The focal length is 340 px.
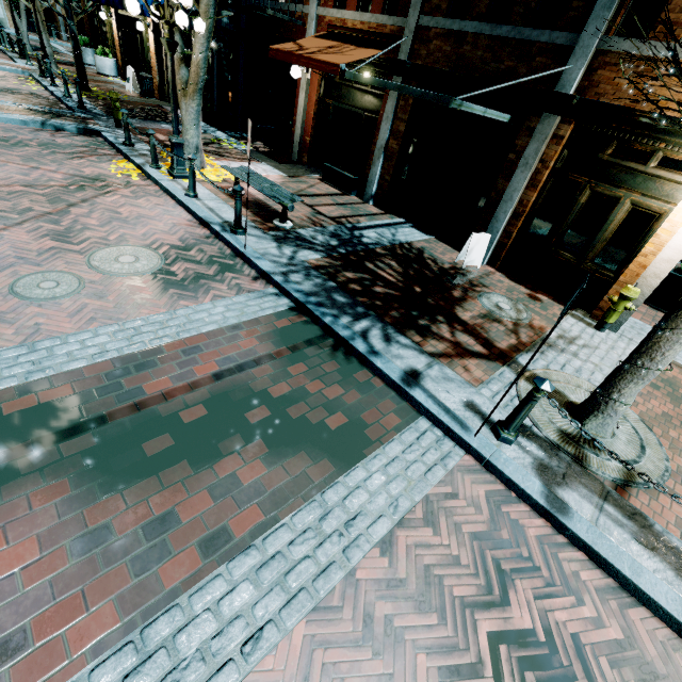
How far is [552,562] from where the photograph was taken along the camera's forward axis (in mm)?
2990

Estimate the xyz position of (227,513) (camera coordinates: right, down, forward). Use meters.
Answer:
(-0.91, 1.38, 2.74)

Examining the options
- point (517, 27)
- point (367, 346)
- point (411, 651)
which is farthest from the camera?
point (517, 27)

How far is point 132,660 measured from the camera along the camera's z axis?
6.57ft

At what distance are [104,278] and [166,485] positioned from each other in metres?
3.46

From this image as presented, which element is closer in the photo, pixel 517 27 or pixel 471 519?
pixel 471 519

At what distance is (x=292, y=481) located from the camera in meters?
3.07

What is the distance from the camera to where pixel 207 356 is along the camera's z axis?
4.05 metres

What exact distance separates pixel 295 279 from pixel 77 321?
2.99 metres

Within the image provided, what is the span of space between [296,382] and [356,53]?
9.06 metres

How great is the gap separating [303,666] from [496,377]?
12.6 ft

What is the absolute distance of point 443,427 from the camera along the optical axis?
3877mm

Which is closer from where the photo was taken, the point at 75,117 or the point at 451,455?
the point at 451,455

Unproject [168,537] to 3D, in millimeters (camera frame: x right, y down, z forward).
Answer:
(-1274, 1455, 2523)

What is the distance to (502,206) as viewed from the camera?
24.7 ft

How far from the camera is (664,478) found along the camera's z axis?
388 centimetres

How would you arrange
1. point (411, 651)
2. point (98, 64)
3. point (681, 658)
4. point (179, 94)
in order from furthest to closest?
point (98, 64), point (179, 94), point (681, 658), point (411, 651)

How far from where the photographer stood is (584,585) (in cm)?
289

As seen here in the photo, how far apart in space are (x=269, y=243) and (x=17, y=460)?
492 cm

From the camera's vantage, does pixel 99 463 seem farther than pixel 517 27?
No

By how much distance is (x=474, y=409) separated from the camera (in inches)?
162

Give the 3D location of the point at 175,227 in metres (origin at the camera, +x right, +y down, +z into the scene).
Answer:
(-3.19, -2.18, 6.55)

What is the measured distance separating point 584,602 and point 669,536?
133 centimetres
